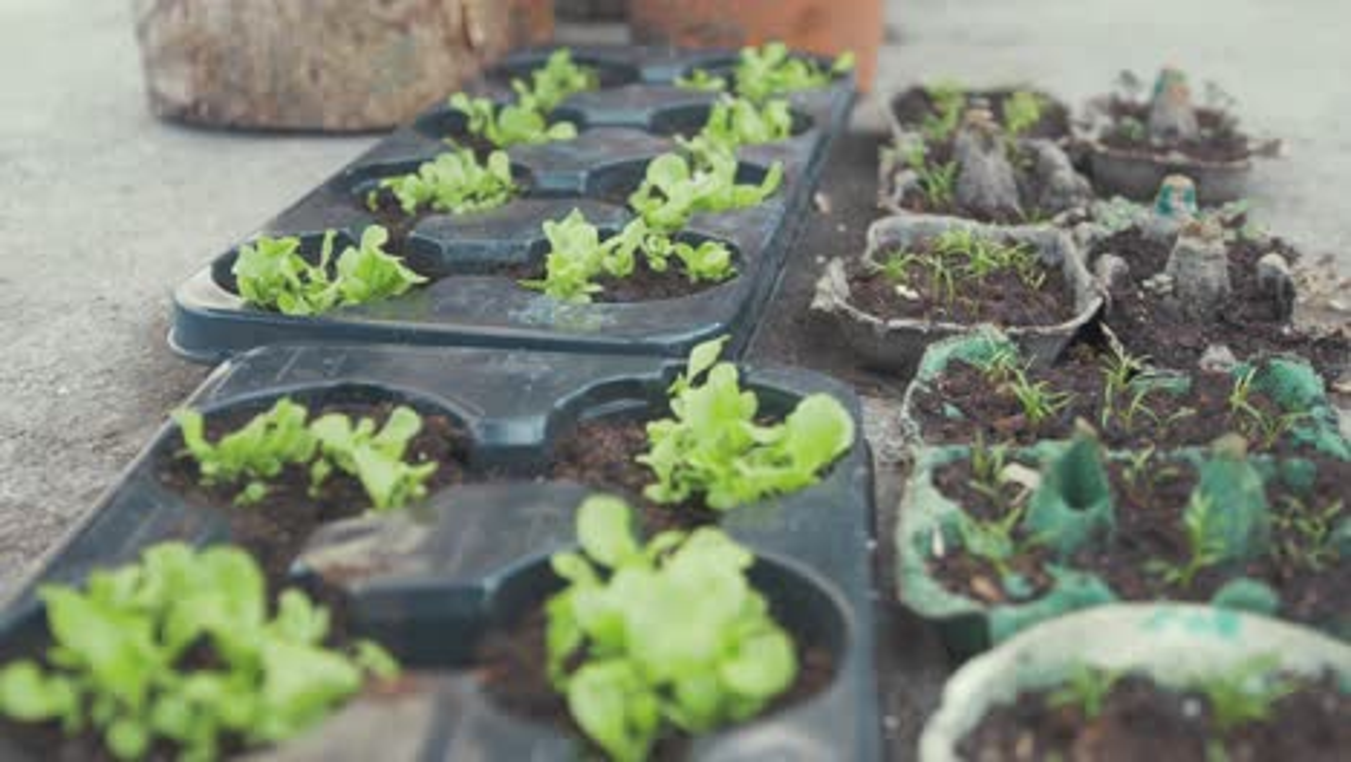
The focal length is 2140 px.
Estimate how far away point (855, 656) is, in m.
0.604
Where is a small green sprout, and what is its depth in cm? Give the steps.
Location: (310, 451)
Edges: (186, 445), (434, 463)
Size in pixels = √((434 - 186)² + (463 - 445)²) = 249 px
Physical size ≈ 8.0 cm
Depth = focal length × physical size / size in pixels = 2140 × 8.0 / 249 = 68.8 cm
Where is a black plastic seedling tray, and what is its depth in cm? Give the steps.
Location: (518, 232)
Edges: (177, 318), (841, 128)
Size in pixels = √((841 - 177)² + (318 - 128)²) = 691 px
Physical size ≈ 27.8 cm
Depth = focal length × physical size / size in pixels = 2140 × 27.8 / 691 = 86.1 cm
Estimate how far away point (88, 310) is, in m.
0.940
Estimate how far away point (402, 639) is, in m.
0.627
